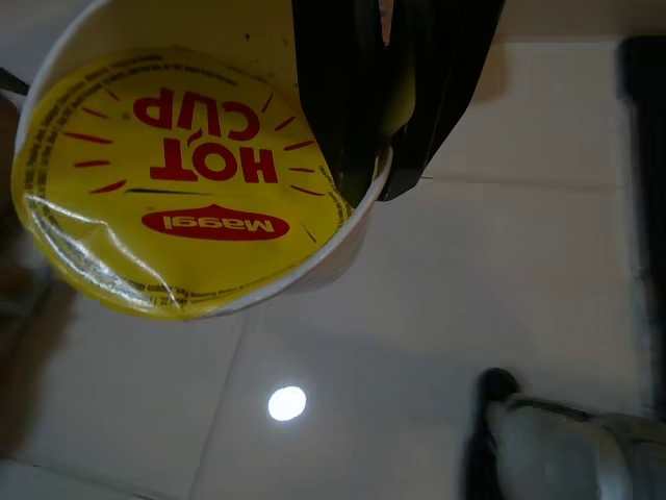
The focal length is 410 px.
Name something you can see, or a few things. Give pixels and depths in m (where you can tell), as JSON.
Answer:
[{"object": "pale tiled floor", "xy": [416, 345]}, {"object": "noodle cup", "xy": [178, 188], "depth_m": 0.112}]

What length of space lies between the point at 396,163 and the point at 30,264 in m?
0.973

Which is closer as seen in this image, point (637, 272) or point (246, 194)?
point (246, 194)

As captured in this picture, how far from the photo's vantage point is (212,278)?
96mm

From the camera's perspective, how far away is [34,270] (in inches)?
32.48

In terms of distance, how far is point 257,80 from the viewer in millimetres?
137

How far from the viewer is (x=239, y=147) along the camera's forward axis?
0.422ft

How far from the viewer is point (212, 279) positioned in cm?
9.6

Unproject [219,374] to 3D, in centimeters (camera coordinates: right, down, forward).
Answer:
(-18.0, 18.5, 64.9)

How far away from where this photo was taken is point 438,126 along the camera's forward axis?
3.02 inches

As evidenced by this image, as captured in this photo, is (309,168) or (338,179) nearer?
(338,179)

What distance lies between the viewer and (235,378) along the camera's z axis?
63.6 centimetres

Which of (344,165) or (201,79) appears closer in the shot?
(344,165)

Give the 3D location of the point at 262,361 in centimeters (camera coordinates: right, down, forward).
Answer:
(-10.9, 16.1, 63.6)

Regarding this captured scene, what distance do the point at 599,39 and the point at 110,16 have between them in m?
0.939

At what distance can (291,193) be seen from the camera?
0.420ft

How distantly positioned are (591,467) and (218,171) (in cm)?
24.5

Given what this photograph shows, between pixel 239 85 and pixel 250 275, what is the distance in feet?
0.226
